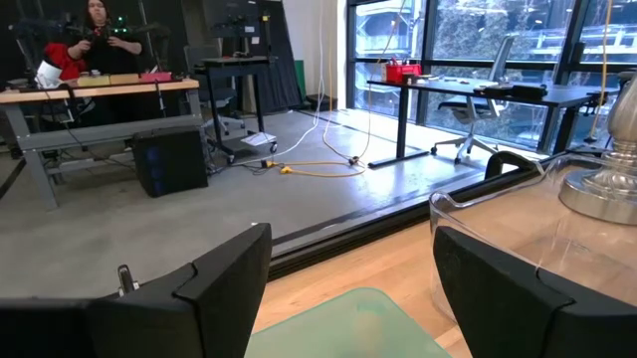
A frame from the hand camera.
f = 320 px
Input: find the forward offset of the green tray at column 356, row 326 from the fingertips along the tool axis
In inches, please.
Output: 3.1 in
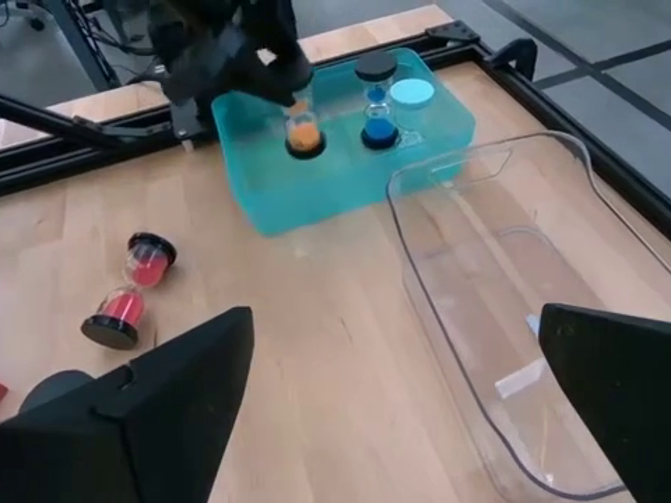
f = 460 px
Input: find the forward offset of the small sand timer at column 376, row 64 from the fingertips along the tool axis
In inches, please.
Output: 16.8 in
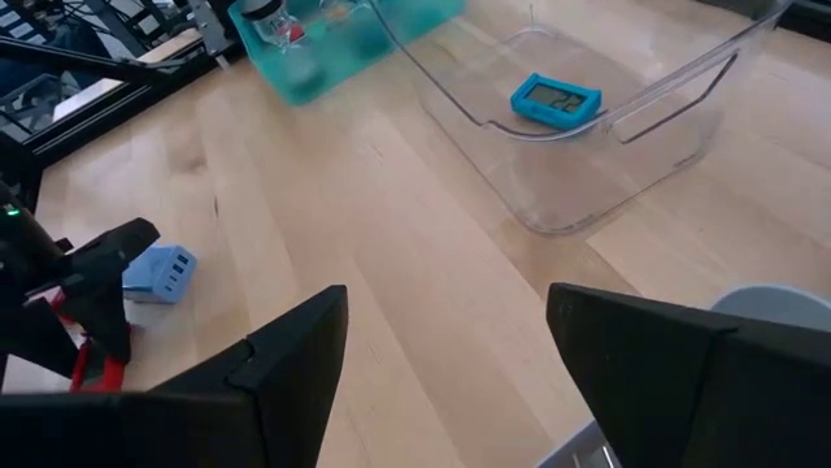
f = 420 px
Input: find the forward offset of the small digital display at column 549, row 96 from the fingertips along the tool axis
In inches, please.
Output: 10.5 in
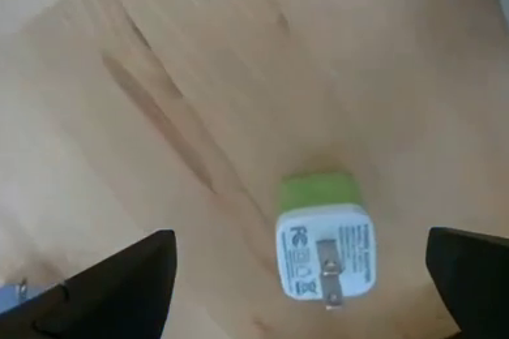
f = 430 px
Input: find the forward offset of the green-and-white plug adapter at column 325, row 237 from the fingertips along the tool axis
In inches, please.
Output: 1.0 in
